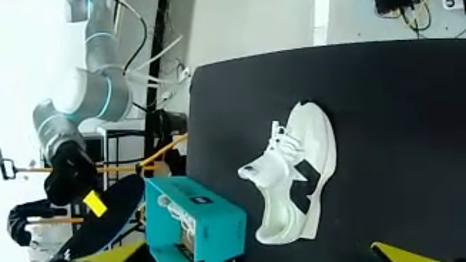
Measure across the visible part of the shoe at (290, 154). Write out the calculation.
Physical size ≈ 28.4 cm
Endpoints: (265, 244), (306, 103)
Size in the image = sqrt((306 - 265)^2 + (244 - 103)^2) = 147 px
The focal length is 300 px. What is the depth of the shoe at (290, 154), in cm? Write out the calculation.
Distance = focal length * physical size / size in the image = 300 * 28.4 / 147 = 58.0 cm
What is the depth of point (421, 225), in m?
0.43
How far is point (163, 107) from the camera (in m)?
3.36
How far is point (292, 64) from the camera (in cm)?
66.2
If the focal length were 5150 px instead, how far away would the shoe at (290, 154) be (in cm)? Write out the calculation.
Distance = focal length * physical size / size in the image = 5150 * 28.4 / 147 = 995.0 cm
